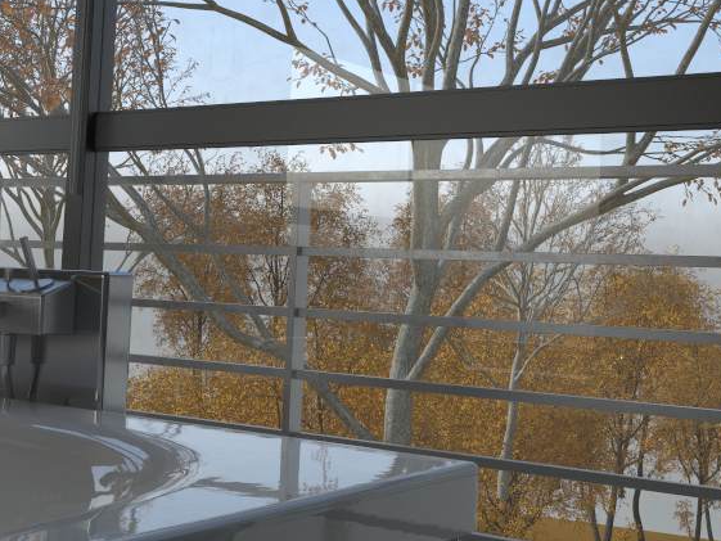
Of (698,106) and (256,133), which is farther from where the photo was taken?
(256,133)

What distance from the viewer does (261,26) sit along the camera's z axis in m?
12.1

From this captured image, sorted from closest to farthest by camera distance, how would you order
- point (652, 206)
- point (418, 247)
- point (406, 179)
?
point (652, 206)
point (406, 179)
point (418, 247)

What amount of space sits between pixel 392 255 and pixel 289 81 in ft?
4.82

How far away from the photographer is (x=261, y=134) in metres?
2.41

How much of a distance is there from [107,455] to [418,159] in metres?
12.7

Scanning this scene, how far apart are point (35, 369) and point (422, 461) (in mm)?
849

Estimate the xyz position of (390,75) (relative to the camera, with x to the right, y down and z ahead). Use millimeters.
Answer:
(98, -648, 3765)

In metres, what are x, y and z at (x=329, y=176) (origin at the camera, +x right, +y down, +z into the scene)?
(-0.14, -0.44, 5.35)

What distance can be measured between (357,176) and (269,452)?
3.96 meters

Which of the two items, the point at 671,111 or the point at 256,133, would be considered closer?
the point at 671,111

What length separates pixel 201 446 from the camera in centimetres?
146

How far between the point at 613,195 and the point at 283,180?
797 centimetres

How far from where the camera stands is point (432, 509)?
1307 mm

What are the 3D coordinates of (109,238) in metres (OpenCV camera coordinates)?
(-0.91, -0.12, 4.25)

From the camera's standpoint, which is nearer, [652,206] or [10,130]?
[10,130]

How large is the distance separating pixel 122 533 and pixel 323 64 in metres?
11.6

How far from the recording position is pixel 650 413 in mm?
4760

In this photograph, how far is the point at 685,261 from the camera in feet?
16.2

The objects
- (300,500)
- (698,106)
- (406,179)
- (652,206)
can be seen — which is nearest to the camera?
(300,500)

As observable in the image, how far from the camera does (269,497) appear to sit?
3.74ft

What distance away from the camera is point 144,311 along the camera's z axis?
4136mm

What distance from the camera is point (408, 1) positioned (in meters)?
11.7
